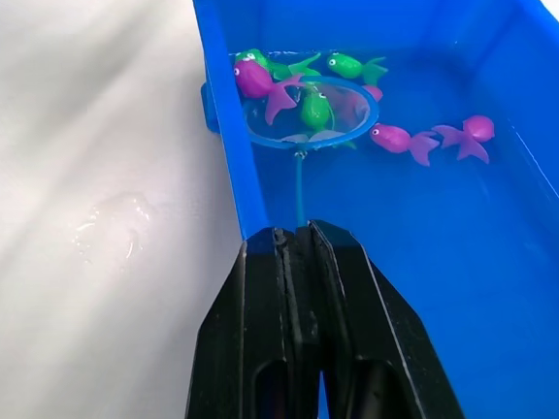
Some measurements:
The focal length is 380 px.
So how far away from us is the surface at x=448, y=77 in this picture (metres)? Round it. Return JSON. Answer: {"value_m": 0.26}
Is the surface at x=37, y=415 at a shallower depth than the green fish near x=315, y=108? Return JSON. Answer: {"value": true}
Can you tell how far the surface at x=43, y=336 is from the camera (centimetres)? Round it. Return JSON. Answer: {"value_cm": 17}
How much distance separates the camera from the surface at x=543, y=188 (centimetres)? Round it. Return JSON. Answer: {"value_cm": 22}
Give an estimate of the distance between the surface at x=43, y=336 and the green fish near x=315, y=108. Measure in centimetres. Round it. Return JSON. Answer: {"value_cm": 17}
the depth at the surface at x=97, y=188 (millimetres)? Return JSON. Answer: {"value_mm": 205}
